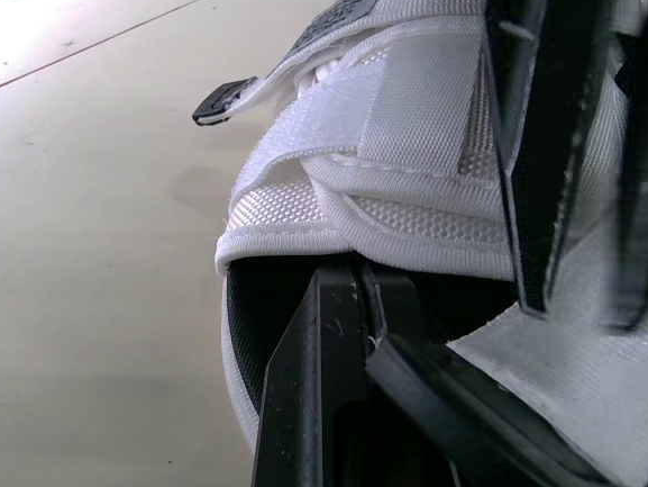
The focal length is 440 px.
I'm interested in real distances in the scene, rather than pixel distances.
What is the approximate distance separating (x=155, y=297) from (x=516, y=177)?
9.1cm

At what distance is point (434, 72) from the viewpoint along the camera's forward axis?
3.00 inches

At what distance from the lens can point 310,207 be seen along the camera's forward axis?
87 millimetres

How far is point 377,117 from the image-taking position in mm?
82

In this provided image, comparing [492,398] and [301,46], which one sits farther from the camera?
[301,46]

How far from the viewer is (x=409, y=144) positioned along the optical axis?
79 millimetres

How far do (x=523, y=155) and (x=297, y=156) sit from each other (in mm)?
43

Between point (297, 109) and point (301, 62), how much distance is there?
0.018 metres

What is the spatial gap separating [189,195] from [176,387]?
0.226ft

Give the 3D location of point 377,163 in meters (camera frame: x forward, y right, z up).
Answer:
(0.080, 0.010, 0.014)

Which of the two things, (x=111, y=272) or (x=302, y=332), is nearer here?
(x=302, y=332)

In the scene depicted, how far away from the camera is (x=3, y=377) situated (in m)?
0.096

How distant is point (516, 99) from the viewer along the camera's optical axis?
2.48 inches

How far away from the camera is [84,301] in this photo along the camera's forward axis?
0.112 metres

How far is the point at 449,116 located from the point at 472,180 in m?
0.012

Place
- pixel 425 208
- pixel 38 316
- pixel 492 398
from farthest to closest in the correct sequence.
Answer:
pixel 38 316
pixel 425 208
pixel 492 398

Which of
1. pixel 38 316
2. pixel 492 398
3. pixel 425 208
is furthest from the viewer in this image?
pixel 38 316

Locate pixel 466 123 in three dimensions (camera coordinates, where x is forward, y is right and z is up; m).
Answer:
(0.076, 0.025, 0.021)

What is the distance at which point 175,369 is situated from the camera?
0.099 meters

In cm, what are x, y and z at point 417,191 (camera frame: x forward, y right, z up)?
(7.7, 1.6, 0.9)

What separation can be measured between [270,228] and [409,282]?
29 mm

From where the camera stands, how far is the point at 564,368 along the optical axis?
0.203 ft
